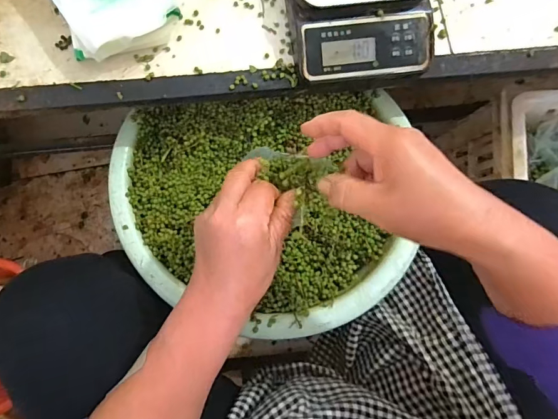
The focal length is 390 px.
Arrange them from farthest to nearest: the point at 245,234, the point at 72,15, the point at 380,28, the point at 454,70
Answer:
the point at 454,70 → the point at 380,28 → the point at 72,15 → the point at 245,234

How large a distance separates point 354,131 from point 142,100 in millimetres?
246

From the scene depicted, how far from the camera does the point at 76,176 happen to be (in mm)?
813

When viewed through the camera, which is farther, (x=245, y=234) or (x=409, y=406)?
(x=409, y=406)

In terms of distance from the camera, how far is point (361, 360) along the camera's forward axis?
49.6 centimetres

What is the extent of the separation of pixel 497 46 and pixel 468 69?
0.04 meters

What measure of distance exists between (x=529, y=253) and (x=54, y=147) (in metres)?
0.73

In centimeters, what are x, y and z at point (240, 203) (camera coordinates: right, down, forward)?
(-3.3, -0.6, 30.7)

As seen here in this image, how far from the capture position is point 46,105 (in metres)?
0.38

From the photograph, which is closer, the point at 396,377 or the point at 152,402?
the point at 152,402

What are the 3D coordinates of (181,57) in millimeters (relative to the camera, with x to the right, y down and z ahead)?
(-112, -175, 417)

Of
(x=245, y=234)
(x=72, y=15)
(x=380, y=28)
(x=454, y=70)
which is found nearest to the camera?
(x=245, y=234)

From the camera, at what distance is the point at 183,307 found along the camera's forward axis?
321 millimetres

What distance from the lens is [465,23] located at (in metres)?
0.48

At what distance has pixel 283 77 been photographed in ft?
1.42

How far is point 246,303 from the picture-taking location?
31.7 cm

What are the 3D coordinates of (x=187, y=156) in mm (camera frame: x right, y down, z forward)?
(-118, -68, 475)

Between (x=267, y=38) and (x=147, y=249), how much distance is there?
0.928 feet

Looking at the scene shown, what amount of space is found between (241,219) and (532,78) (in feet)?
3.31

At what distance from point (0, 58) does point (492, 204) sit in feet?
1.58

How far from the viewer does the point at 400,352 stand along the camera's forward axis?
46.8 cm

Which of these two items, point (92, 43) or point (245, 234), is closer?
point (245, 234)

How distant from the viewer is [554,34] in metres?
0.50
